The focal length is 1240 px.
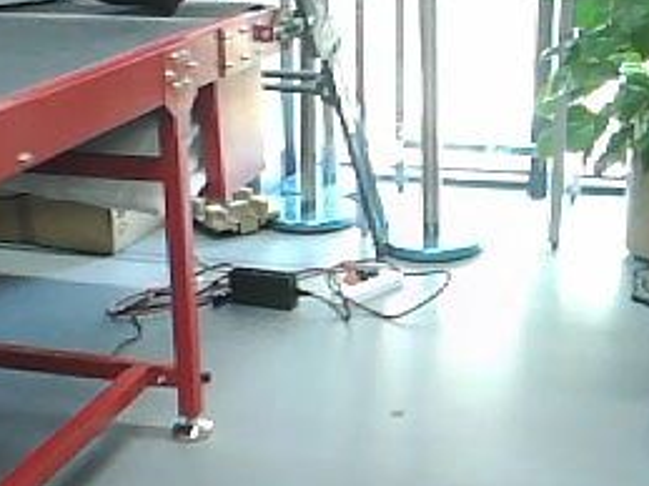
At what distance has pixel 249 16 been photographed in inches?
97.51

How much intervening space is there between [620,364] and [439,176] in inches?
35.04

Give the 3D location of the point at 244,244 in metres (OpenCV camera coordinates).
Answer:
(-0.225, 0.003, 3.480)

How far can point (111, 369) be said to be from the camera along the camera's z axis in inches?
93.65

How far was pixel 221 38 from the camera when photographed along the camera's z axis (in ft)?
7.73

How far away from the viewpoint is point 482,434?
91.12 inches

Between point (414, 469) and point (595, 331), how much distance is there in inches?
30.47

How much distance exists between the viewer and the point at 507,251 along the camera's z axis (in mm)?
3338

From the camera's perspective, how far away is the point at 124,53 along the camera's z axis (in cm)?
202.9

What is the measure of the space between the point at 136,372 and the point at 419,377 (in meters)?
0.61

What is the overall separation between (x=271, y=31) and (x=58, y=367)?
813 mm

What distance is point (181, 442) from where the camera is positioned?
233.1 cm

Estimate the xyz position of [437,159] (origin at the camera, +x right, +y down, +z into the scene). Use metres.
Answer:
(0.300, -0.223, 3.285)

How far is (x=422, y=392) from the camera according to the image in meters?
2.51

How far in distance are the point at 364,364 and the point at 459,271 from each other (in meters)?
0.64

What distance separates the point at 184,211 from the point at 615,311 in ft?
3.83

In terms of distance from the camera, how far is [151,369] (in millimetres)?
2349

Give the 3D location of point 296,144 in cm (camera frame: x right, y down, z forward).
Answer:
(-8.4, -30.8, 385.1)
